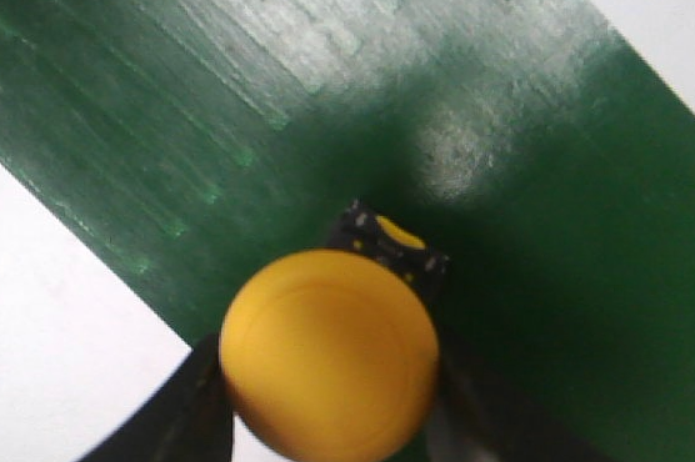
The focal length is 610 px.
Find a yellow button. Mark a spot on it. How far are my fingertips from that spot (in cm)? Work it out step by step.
Where the fingertips would meet: pixel (336, 379), depth ≈ 11.7 cm
Yellow button: pixel (330, 342), depth ≈ 9.7 cm
Forward = object depth - fingertip depth = 9.7 - 11.7 = -2.0 cm
Right of the fingertips ≈ -0.1 cm
Down from the fingertips ≈ -1.1 cm
Total distance = sqrt(forward^2 + right^2 + down^2) = sqrt((-2.0)^2 + (-0.1)^2 + (-1.1)^2) = 2.3 cm
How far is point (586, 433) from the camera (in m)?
0.18
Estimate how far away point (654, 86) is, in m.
0.16
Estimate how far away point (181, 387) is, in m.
0.09
